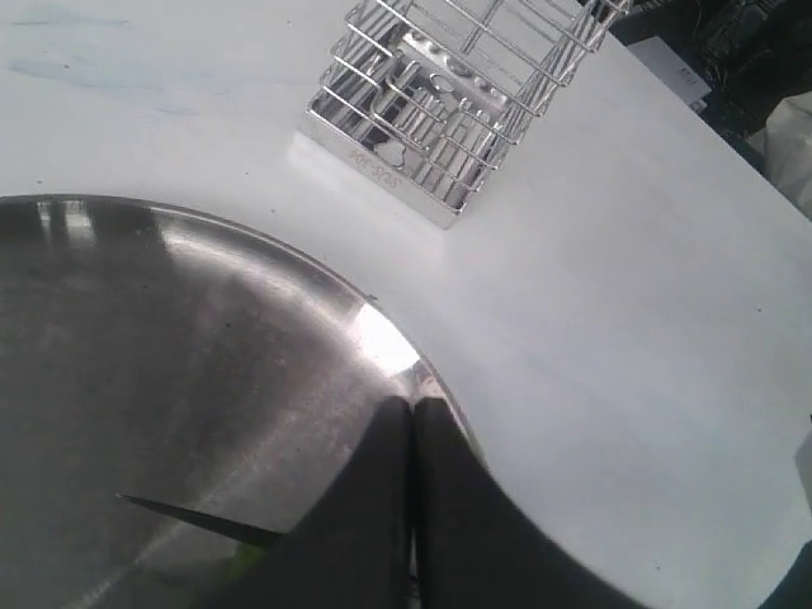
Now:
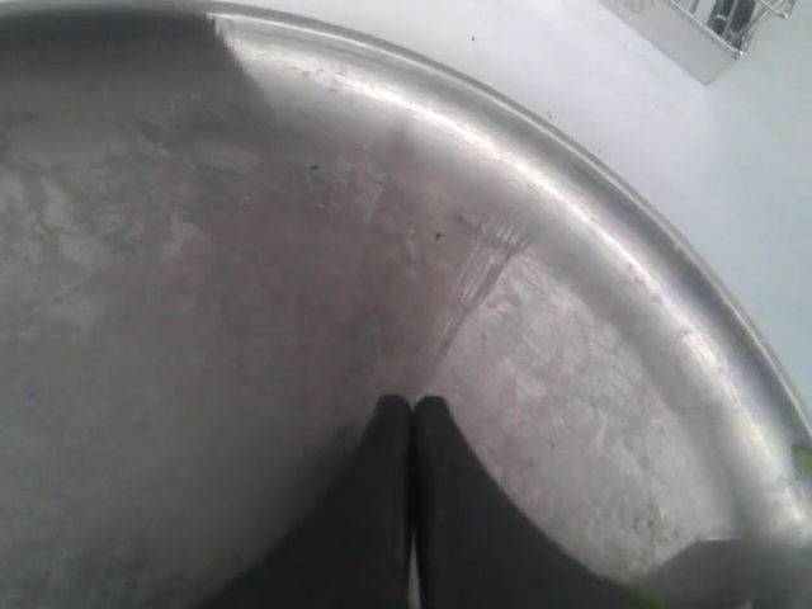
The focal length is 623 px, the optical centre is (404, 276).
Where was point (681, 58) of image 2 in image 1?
[426, 214]
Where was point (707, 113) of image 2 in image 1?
[443, 249]
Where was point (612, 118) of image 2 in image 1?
[372, 256]
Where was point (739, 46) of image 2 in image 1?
[459, 206]
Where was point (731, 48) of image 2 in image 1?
[453, 208]
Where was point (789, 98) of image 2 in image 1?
[508, 234]
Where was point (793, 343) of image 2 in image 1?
[492, 396]
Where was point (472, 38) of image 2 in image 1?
[274, 210]
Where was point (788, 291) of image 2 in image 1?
[492, 363]
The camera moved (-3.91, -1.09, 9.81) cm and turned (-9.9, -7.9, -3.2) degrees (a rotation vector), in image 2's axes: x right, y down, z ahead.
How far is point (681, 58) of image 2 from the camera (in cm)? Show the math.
In image 1: (426, 214)
Lens distortion: small
Corrected for the turn = (426, 214) rotated by (9.9, 7.9, 3.2) degrees = (522, 104)
Parallax in x = 522 − 681 = -159 px
Pixels from centre = 522 − 404 = 118 px
Depth = (focal length × move right − pixels from centre × move ahead) / parallax = (623 × (-3.91) − 118 × 9.81) / (-159) = (-2435.93 − 1157.58) / (-159) = -3593.51 / (-159) = 22.6 cm
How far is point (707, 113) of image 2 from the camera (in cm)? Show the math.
In image 1: (443, 249)
Lens distortion: small
Corrected for the turn = (443, 249) rotated by (9.9, 7.9, 3.2) degrees = (537, 142)
Parallax in x = 537 − 707 = -170 px
Pixels from centre = 537 − 404 = 133 px
Depth = (focal length × move right − pixels from centre × move ahead) / parallax = (623 × (-3.91) − 133 × 9.81) / (-170) = (-2435.93 − 1304.73) / (-170) = -3740.66 / (-170) = 22.0 cm
